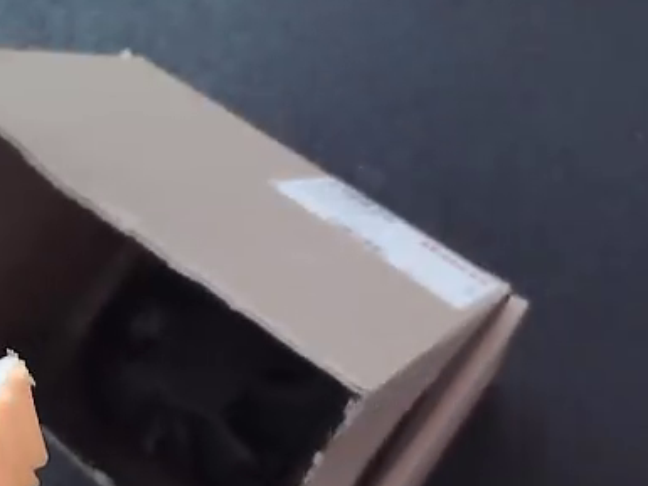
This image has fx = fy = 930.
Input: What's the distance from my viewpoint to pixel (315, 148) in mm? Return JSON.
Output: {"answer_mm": 423}
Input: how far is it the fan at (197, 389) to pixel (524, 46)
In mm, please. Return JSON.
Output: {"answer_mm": 233}
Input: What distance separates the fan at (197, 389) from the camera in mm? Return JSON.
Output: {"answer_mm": 351}
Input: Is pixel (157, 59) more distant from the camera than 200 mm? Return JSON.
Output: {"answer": true}
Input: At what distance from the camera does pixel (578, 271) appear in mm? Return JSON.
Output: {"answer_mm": 393}
